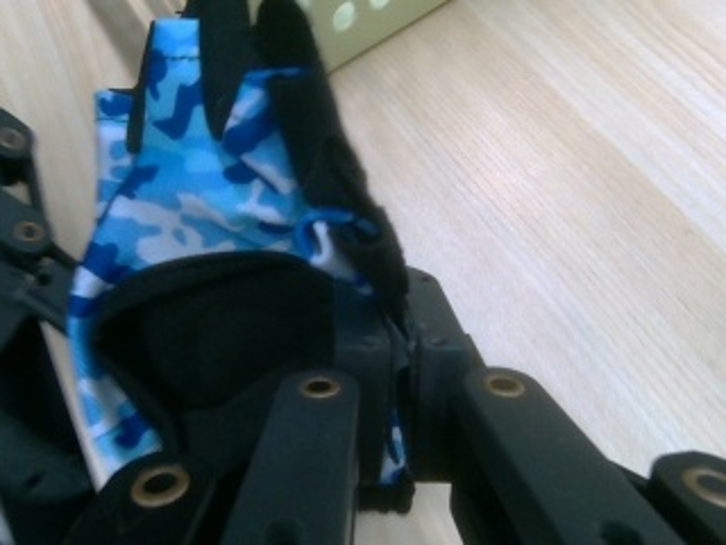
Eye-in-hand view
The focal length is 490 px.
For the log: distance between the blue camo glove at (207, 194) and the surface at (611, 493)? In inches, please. Estimated: 2.9 inches.
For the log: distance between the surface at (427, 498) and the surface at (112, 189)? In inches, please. Estimated: 4.1 inches.
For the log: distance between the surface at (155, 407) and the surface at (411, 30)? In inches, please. Estimated: 6.5 inches.
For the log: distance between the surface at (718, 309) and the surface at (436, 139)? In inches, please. Estimated: 3.8 inches.
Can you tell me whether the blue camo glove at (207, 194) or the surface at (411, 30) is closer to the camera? the blue camo glove at (207, 194)
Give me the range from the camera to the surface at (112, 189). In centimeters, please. The camera is 8.7 centimeters from the surface at (112, 189).
